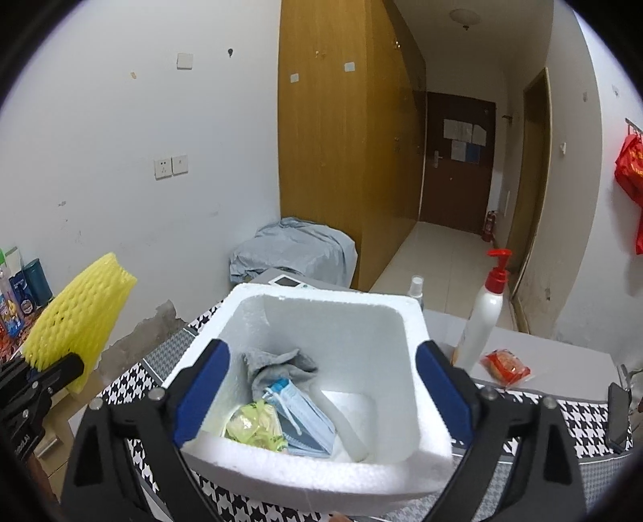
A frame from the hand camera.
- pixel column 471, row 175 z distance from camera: 289.0 centimetres
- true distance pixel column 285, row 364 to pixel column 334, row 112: 135.5 centimetres
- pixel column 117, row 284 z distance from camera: 11.0 centimetres
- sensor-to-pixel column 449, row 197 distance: 322.2 centimetres
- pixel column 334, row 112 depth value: 116.0 centimetres
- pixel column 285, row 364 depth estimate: 23.8 centimetres
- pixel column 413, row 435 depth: 11.1 centimetres
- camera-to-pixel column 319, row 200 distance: 147.0 centimetres
